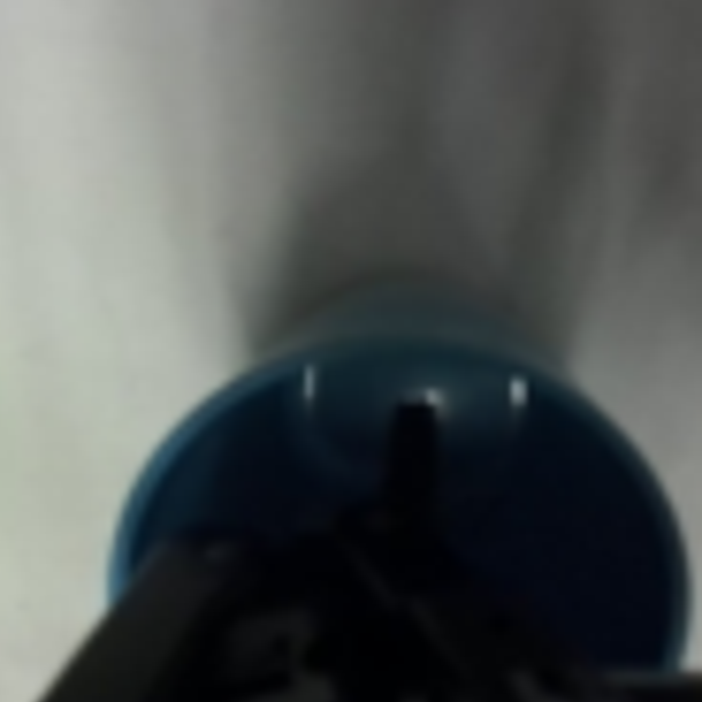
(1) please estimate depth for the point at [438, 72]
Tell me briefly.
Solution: 0.185 m.
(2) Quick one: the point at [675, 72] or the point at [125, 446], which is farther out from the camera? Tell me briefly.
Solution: It's the point at [125, 446].
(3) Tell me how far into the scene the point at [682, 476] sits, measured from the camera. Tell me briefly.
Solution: Somewhere near 0.203 m.
